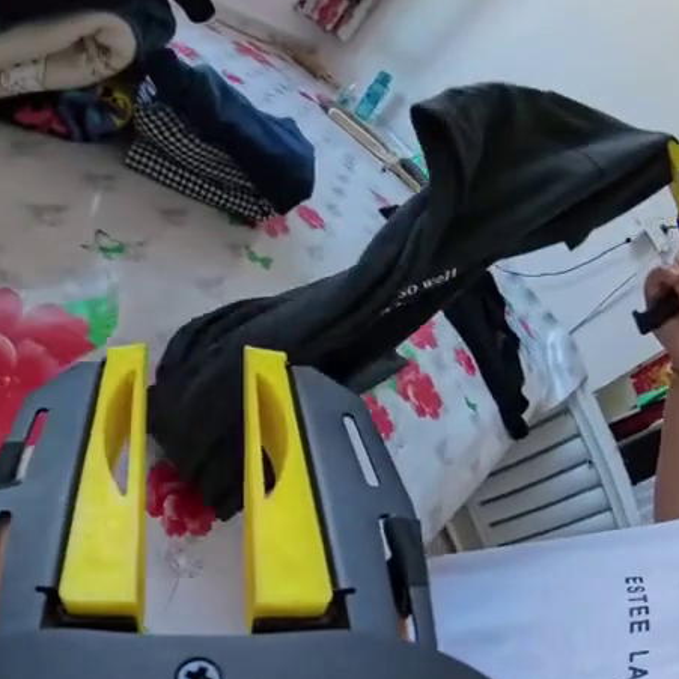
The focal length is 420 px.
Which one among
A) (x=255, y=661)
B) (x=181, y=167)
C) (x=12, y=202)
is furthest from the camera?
(x=181, y=167)

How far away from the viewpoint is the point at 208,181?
24.22 inches

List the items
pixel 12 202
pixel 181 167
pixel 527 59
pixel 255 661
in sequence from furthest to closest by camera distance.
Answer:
1. pixel 527 59
2. pixel 181 167
3. pixel 12 202
4. pixel 255 661

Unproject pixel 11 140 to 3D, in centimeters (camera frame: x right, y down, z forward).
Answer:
(-43.9, -29.3, 43.1)

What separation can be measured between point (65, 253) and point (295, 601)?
47.4 centimetres

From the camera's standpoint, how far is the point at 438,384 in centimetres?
82.0

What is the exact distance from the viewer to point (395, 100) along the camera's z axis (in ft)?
6.127

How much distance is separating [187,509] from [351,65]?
2.207m

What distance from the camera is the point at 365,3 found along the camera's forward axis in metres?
1.622

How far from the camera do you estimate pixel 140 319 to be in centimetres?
42.4

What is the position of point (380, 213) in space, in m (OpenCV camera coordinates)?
(0.124, -0.351, 1.181)

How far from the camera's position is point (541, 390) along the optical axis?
1292 millimetres

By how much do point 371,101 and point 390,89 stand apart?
133 mm

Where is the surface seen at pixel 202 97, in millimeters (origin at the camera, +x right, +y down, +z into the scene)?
(-168, -334, 502)

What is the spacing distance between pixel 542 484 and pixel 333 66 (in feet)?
7.063

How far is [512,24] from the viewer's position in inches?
57.88

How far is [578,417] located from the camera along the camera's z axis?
1545 millimetres

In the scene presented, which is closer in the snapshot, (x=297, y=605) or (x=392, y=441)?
(x=297, y=605)

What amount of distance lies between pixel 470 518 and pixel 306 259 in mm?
1521

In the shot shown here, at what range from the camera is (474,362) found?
101.7 centimetres

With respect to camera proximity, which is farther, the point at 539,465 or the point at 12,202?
the point at 539,465

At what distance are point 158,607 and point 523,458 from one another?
1.701 meters

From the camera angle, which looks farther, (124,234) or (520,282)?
(520,282)
